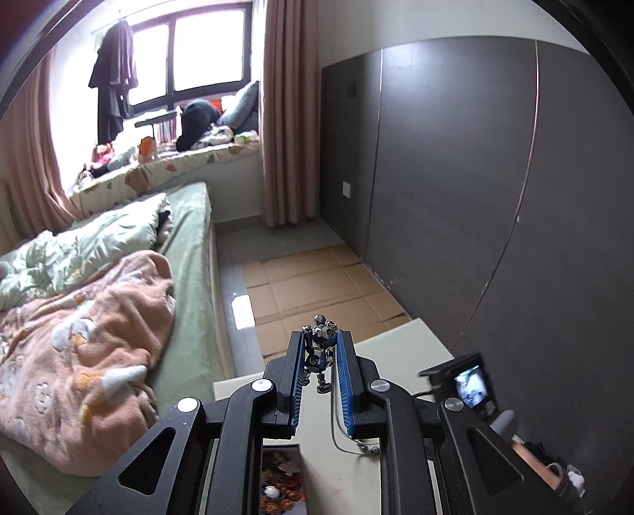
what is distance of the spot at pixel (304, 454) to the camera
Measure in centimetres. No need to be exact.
29 cm
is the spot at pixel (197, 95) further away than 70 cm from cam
yes
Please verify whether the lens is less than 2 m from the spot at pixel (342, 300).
yes
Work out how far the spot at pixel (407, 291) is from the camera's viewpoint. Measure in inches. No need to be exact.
43 in
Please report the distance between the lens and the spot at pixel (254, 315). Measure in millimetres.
1103 mm
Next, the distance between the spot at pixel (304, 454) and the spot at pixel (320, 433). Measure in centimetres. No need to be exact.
4 cm
